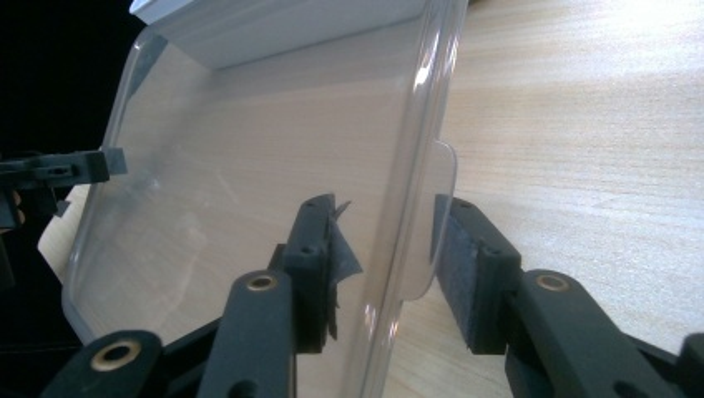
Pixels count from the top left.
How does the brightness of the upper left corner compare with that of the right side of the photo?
The upper left corner is very dark, whereas the right side is brightly lit.
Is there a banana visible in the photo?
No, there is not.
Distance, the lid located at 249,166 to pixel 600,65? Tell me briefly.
About 18.5 cm.
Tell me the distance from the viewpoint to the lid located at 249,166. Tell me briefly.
22.8 cm or so.
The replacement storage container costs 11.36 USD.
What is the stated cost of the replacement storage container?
11.36 USD
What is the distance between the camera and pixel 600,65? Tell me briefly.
That's 13.1 cm.
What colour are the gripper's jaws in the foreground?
The gripper's jaws are dark grey to black.
